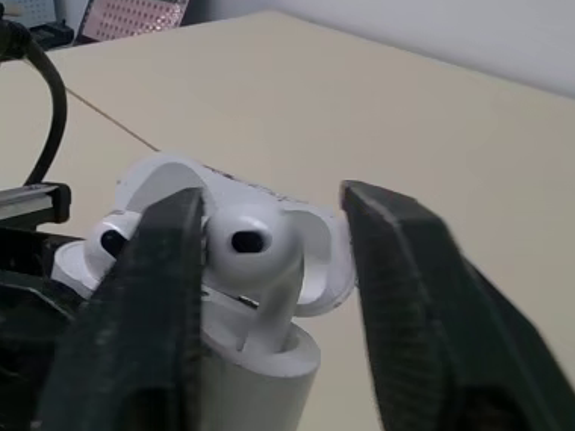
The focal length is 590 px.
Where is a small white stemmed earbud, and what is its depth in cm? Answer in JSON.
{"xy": [256, 260], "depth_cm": 9.3}
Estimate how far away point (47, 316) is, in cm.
10.0
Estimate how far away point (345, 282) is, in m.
0.104
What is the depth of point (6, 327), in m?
0.098
